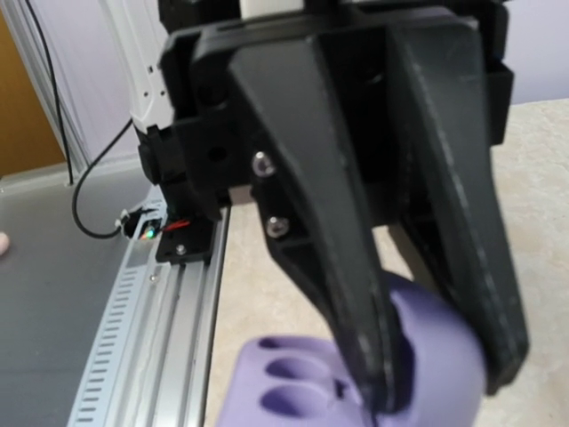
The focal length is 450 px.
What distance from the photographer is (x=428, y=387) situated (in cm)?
6.4

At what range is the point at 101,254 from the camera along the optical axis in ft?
1.876

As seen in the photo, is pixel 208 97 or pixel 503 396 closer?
pixel 208 97

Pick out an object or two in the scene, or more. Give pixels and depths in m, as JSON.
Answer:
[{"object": "lid", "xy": [436, 342], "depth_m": 0.067}]

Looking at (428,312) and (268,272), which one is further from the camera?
(268,272)

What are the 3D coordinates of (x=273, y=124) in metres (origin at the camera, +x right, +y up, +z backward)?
(-0.001, 0.017, -0.089)

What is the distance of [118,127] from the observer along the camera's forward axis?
2.495ft

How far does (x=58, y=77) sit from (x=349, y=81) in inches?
28.95

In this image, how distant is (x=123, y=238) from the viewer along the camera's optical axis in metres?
0.592

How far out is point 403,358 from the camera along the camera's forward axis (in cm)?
6.9

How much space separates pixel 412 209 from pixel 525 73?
750 mm

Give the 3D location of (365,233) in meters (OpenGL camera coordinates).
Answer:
(0.015, -0.003, -0.077)

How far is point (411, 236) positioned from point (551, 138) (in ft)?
1.999

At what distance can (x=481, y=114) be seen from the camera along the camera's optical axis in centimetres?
8.6

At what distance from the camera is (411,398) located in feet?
0.214

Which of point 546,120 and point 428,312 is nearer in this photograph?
point 428,312

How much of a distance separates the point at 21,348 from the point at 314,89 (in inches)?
19.86

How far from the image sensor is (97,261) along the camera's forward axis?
0.562 meters
